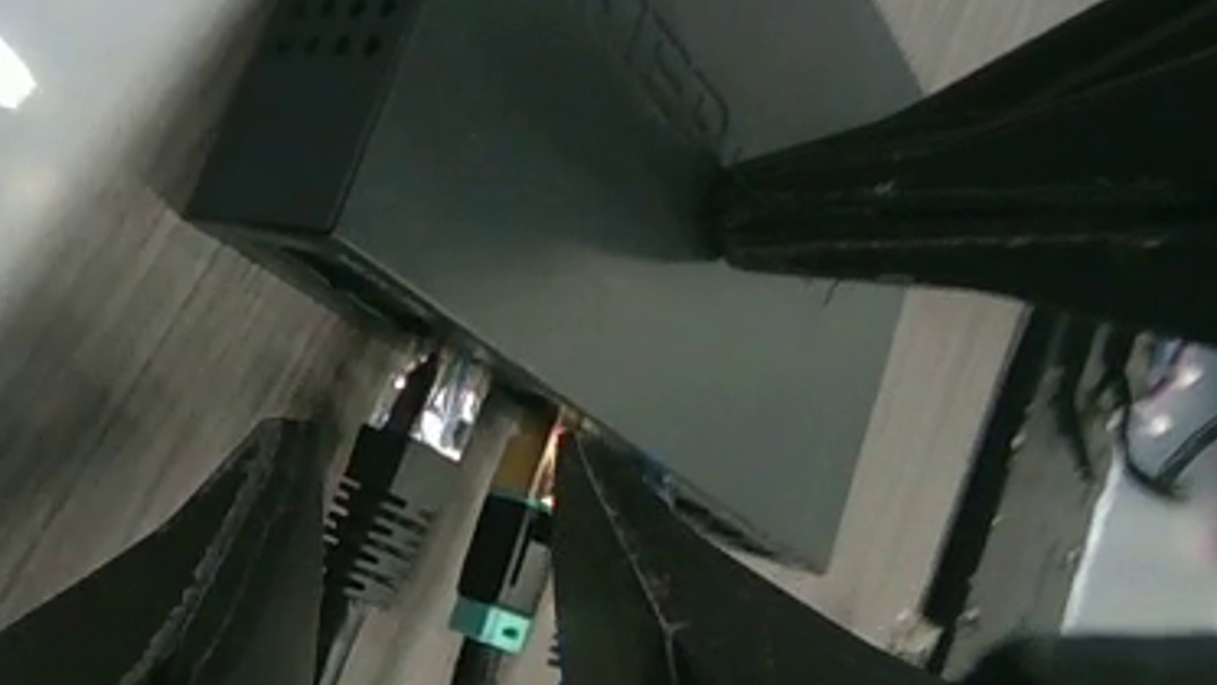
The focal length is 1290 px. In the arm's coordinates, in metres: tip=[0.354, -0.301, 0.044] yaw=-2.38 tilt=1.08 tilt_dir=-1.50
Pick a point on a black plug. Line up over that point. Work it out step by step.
Black plug: at (370, 497)
Spot straight below the gripper: (267, 419)
Offset right in the picture ~ 0.008 m
Offset up in the picture ~ -0.010 m
Picture right, in the arm's axes = (cos(yaw), sin(yaw)) = (cos(-2.38), sin(-2.38)) = (-0.724, -0.690)
Picture up, in the arm's axes = (-sin(yaw), cos(yaw)) = (0.690, -0.724)
Move = offset right * picture right + offset up * picture up = 0.008 * (-0.724, -0.690) + (-0.010) * (0.690, -0.724) = (-0.013, 0.002) m
Goal = tip + move = (0.354, -0.301) + (-0.013, 0.002) = (0.341, -0.299) m
Length of the move = sqrt((-0.013)**2 + 0.002**2) = 0.013 m
Lined up to begin with (within 0.02 m)? 0.013 < 0.02, so yes
